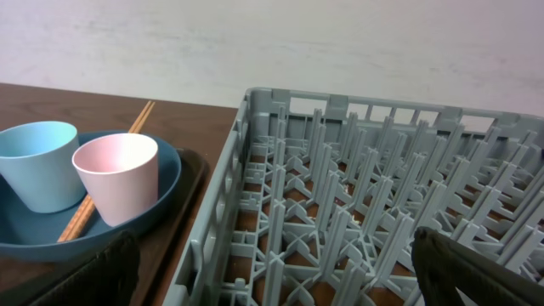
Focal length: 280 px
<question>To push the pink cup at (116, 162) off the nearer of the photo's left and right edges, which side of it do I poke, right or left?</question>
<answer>Right</answer>
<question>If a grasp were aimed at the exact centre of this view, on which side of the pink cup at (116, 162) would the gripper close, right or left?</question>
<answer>Right</answer>
